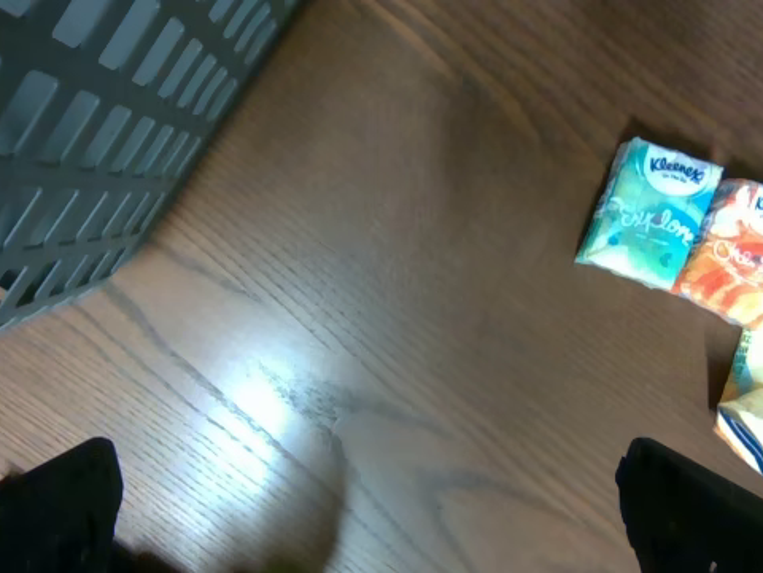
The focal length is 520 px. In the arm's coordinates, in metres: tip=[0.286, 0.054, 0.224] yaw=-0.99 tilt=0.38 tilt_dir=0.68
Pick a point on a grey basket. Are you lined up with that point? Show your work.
Grey basket: at (40, 105)
Going straight down, the gripper lands at: (376, 312)
Gap right in the picture ≈ -0.099 m
Gap up in the picture ≈ 0.082 m
Picture right, in the arm's axes = (cos(yaw), sin(yaw)) = (cos(-0.99), sin(-0.99)) = (0.549, -0.836)
Picture up, in the arm's axes = (-sin(yaw), cos(yaw)) = (0.836, 0.549)
Move = gap right × picture right + gap up × picture up = -0.099 × (0.549, -0.836) + 0.082 × (0.836, 0.549) = (0.014, 0.128) m
Goal = tip + move = (0.286, 0.054) + (0.014, 0.128) = (0.300, 0.182) m
Length of the move = √(0.014² + 0.128²) = 0.129 m
Lined up (within 0.02 m)? 0.129 ≥ 0.02, so no
